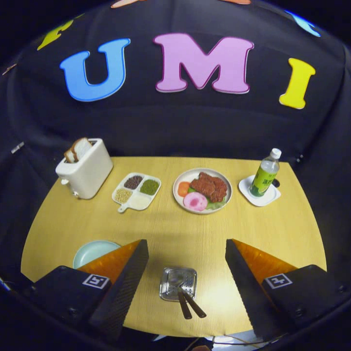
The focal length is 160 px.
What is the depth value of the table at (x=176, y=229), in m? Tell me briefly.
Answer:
In this image, the depth of the table at (x=176, y=229) is roughly 0.446 m.
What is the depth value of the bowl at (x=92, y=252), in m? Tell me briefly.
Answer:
In this image, the depth of the bowl at (x=92, y=252) is roughly 0.386 m.
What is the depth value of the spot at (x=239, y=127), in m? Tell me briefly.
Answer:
In this image, the depth of the spot at (x=239, y=127) is roughly 0.596 m.
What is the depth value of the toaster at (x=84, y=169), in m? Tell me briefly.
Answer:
In this image, the depth of the toaster at (x=84, y=169) is roughly 0.509 m.
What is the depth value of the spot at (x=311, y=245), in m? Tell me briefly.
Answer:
In this image, the depth of the spot at (x=311, y=245) is roughly 0.307 m.
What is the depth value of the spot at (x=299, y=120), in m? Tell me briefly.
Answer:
In this image, the depth of the spot at (x=299, y=120) is roughly 0.512 m.
